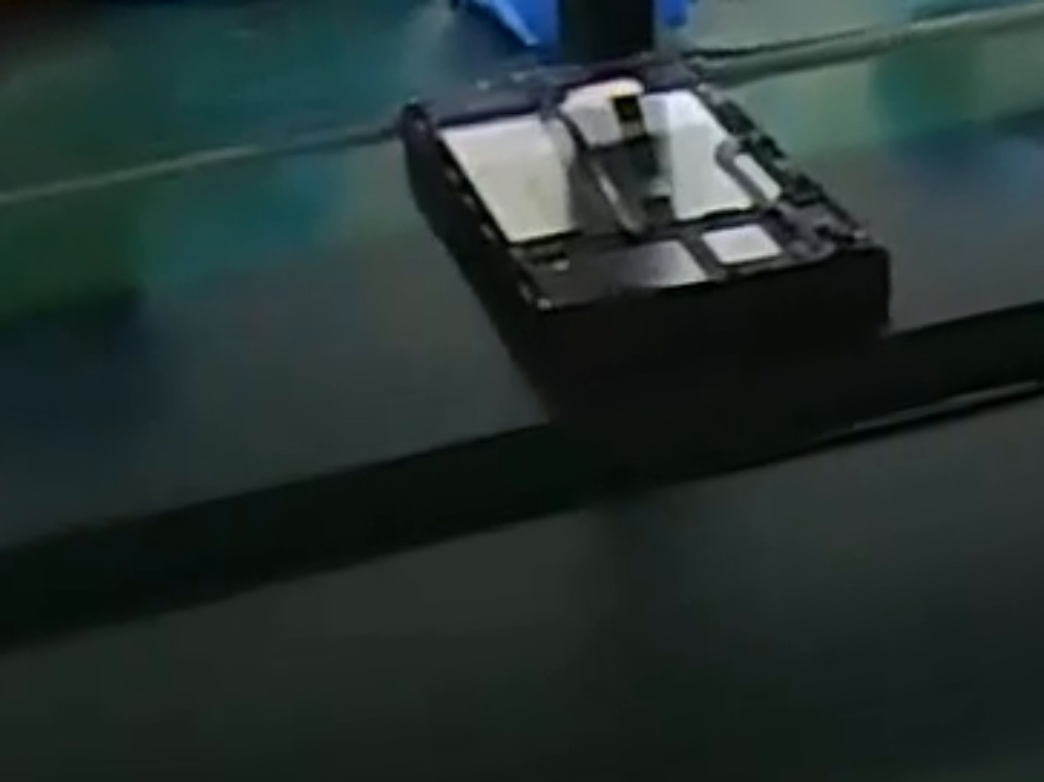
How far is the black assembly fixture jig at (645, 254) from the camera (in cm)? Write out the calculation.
Endpoints: (400, 121), (887, 321)
True size ≈ 24.1 cm
Apparent size = √((887 − 400)² + (321 − 121)²) = 526 px
Focal length ≈ 1800 px
Depth = focal length × true size / apparent size = 1800 × 24.1 / 526 = 82.5 cm
